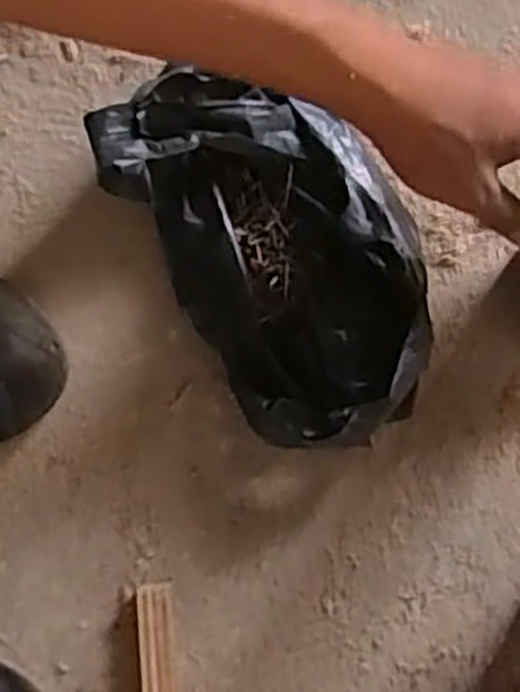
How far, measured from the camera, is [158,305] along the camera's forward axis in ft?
1.696

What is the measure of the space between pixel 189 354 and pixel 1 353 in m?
0.105

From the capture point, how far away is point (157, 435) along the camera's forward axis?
50.7 cm

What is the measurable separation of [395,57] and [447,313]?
0.190 meters

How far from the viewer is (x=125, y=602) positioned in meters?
0.496

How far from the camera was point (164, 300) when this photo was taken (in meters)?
0.517

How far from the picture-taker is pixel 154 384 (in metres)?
0.509

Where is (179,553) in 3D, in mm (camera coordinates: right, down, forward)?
(-45, 114, 499)

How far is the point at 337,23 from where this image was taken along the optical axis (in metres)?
0.336

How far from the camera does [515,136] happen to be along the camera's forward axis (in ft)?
1.235

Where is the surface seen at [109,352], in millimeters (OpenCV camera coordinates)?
(-88, 2, 513)

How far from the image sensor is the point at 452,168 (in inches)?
15.02

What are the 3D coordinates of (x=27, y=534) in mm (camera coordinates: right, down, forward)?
(-129, 104, 500)

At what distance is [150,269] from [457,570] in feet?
0.809

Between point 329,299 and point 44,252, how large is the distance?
0.570 feet

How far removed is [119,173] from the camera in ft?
1.570
